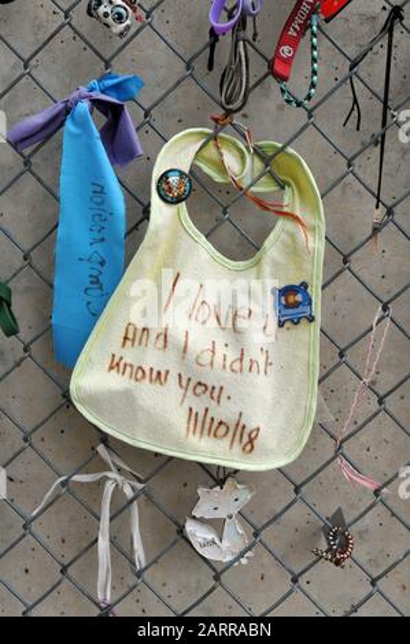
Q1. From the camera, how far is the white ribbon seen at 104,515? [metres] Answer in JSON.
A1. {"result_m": 1.43}

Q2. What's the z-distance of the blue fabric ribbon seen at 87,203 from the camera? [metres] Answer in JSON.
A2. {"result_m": 1.36}

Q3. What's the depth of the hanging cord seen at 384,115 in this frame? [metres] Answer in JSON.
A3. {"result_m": 1.40}

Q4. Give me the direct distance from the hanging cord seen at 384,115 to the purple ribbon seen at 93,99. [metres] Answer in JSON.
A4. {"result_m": 0.27}

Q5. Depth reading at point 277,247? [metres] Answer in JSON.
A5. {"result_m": 1.37}

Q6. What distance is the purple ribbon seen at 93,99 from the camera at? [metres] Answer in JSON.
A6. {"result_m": 1.34}

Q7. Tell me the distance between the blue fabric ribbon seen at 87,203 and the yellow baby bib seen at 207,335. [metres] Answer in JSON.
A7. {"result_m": 0.16}

